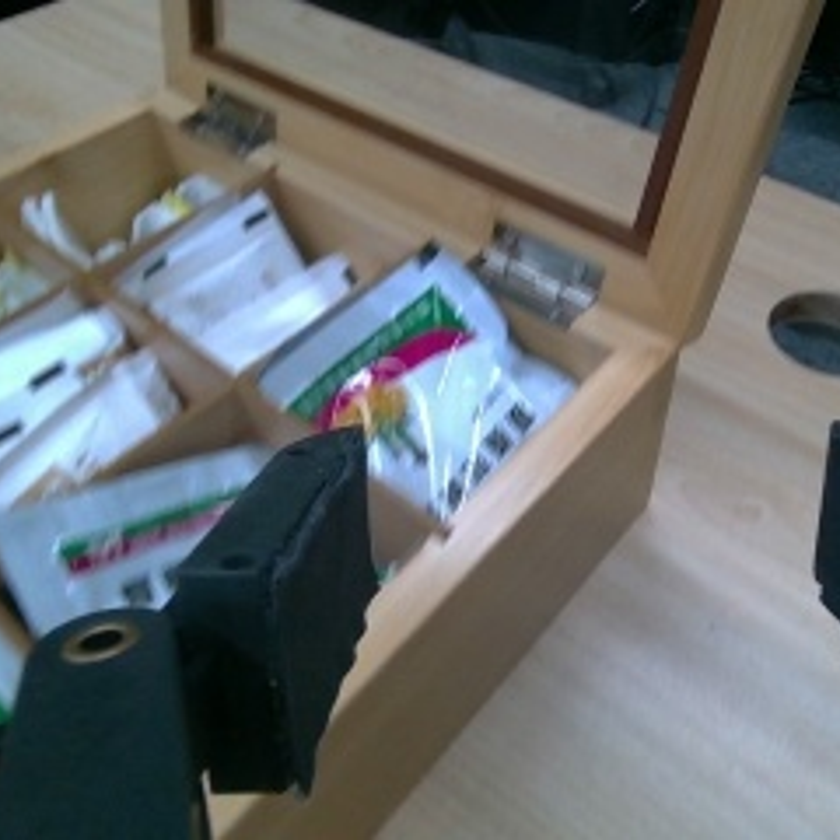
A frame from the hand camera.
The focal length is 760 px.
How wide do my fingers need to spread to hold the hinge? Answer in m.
Roughly 0.019 m.
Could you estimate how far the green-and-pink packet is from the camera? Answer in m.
I'd estimate 0.211 m.
